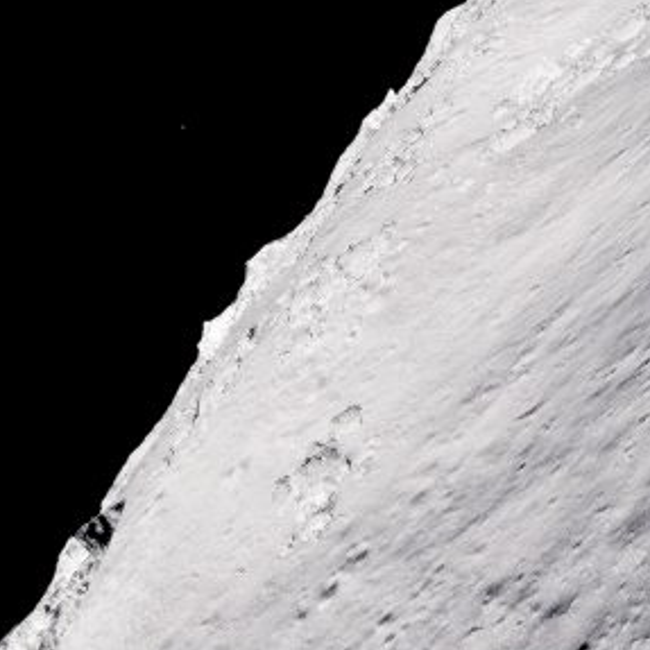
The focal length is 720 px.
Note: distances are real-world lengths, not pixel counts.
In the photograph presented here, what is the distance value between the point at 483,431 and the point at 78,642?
2505cm

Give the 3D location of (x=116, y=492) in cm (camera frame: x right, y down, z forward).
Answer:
(-1329, 1039, 4808)

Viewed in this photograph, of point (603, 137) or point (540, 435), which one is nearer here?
point (540, 435)

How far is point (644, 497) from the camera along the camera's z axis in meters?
11.0

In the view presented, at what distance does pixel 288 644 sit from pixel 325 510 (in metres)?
4.13

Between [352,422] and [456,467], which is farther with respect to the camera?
[352,422]

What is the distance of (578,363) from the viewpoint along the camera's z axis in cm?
1591

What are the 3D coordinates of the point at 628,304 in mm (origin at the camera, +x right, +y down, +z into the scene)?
(6566, -519, 15691)

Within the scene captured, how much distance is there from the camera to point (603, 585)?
34.4 feet

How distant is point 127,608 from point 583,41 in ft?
107

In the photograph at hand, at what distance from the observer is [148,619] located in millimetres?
28627

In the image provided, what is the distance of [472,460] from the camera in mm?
17367

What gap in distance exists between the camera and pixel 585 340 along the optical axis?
16.4 m

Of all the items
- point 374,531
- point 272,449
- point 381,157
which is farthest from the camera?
point 381,157

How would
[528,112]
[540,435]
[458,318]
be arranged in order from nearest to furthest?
[540,435] < [458,318] < [528,112]

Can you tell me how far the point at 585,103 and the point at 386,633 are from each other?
2217cm

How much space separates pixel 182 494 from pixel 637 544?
27.3 meters

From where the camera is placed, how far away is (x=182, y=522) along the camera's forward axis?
107 ft

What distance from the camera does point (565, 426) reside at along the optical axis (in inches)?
574

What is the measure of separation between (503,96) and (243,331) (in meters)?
20.8

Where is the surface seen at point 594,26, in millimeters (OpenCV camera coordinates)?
(13660, -15195, 35002)

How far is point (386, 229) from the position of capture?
33527 mm

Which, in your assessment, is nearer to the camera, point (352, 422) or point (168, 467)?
point (352, 422)
